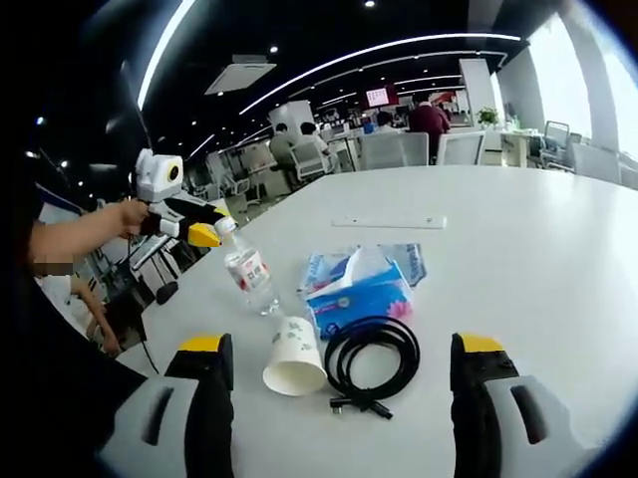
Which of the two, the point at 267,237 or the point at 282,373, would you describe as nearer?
the point at 282,373

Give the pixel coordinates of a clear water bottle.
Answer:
(248, 274)

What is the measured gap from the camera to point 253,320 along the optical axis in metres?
0.344

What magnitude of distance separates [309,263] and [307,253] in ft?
0.289

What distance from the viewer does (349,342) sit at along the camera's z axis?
245 millimetres

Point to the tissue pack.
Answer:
[359,289]

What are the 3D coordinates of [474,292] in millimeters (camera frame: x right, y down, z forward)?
(208, 75, 264)

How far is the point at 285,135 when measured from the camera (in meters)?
2.863

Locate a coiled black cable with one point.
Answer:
(374,360)

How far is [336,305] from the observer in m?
0.283

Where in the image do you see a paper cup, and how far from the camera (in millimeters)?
[294, 358], 184 millimeters

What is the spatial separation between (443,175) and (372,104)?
229.2 centimetres

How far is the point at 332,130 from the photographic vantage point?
3.095 metres

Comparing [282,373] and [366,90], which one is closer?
[282,373]

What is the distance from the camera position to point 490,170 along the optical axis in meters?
0.688

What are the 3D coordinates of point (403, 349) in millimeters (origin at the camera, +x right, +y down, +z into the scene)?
(81, 127, 221)

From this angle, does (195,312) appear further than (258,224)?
No

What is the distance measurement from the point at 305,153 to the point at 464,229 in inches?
102.71

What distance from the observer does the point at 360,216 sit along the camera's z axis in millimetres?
593

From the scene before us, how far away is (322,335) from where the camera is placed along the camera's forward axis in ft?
0.899

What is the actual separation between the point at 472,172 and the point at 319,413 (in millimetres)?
912

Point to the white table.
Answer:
(518, 229)

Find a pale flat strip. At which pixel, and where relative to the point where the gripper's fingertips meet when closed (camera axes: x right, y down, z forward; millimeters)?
(389, 222), offset (123, -106, 390)
